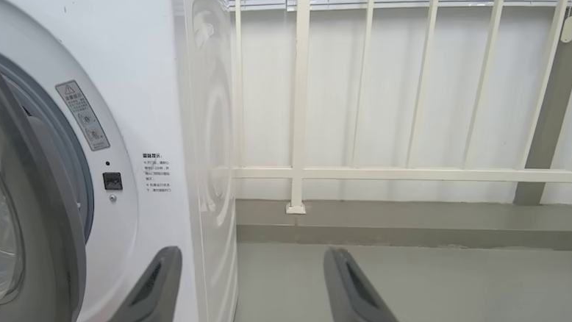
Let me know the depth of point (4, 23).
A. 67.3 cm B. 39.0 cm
B
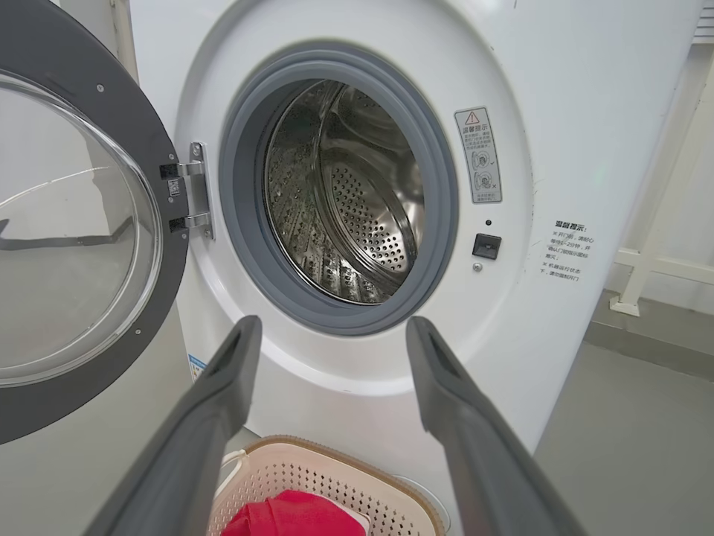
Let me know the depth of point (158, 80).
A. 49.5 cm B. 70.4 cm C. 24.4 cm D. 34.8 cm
A
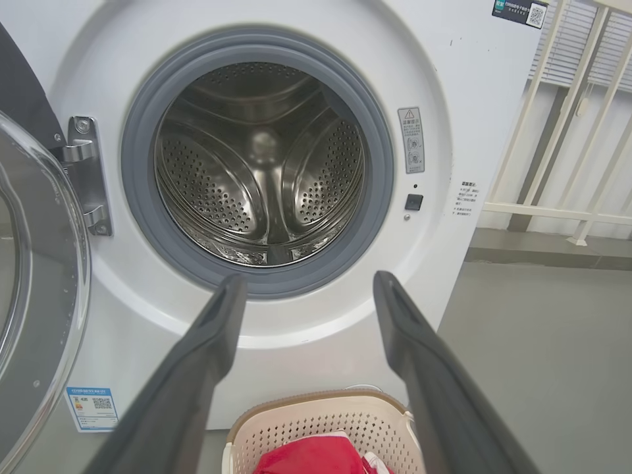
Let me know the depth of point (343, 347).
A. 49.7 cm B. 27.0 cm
A
